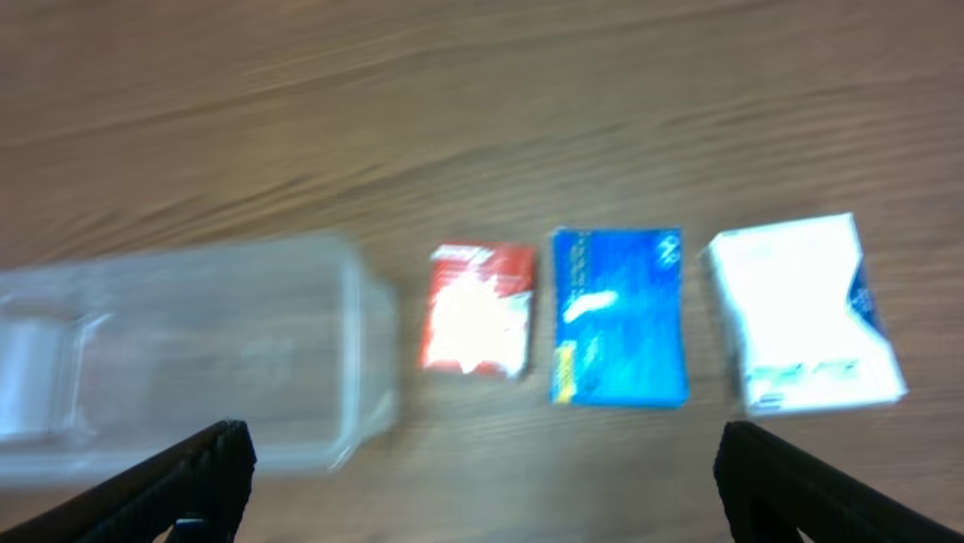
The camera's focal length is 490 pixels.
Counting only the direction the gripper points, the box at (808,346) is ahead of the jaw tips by 16.8 centimetres.
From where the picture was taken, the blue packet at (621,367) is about 30.6 centimetres away.
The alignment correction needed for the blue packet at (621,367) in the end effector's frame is 8.9 centimetres to the right and 11.2 centimetres down.
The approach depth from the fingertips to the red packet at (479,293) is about 22.5 centimetres.
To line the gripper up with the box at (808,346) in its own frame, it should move 19.1 centimetres to the right and 8.6 centimetres down.
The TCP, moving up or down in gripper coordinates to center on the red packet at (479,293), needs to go 8.2 centimetres down.
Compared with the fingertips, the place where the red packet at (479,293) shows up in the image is higher.
